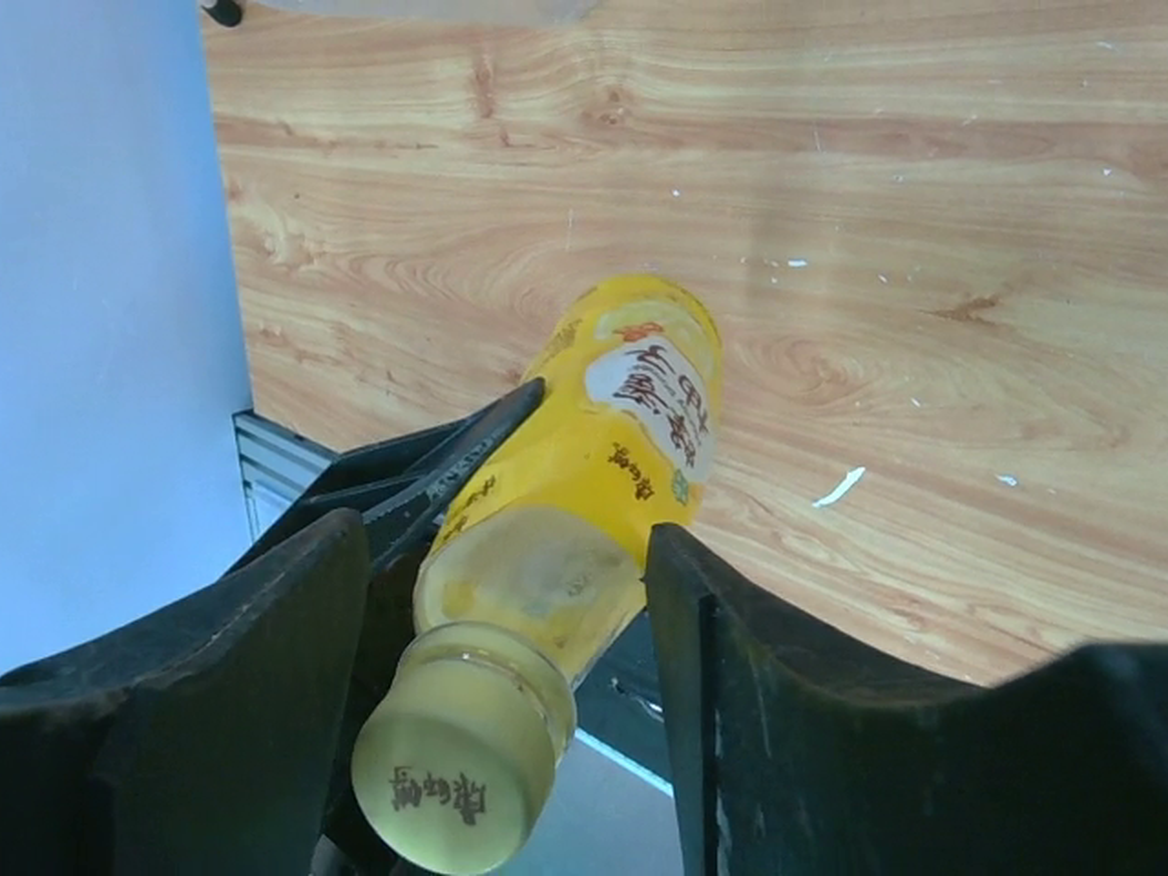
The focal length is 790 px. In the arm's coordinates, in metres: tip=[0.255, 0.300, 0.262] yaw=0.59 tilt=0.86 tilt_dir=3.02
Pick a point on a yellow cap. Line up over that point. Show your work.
Yellow cap: pixel (466, 776)
Spot straight below the gripper: (592, 483)
Offset right in the image ~ 0.027 m, after correcting for the viewing angle (in raw pixels, the point is left of the landing spot)
Offset up in the image ~ -0.017 m
Image right, in the arm's axes = (cos(yaw), sin(yaw)) = (cos(0.59), sin(0.59)) = (0.831, 0.556)
Image up, in the arm's axes = (-sin(yaw), cos(yaw)) = (-0.556, 0.831)
Move = offset right * image right + offset up * image up = 0.027 * (0.831, 0.556) + (-0.017) * (-0.556, 0.831) = (0.032, 0.001) m
Target = tip + move = (0.255, 0.300) + (0.032, 0.001) = (0.287, 0.301) m
Length of the move = sqrt(0.032**2 + 0.001**2) = 0.032 m
Lined up already (within 0.02 m)? 0.032 >= 0.02, so no
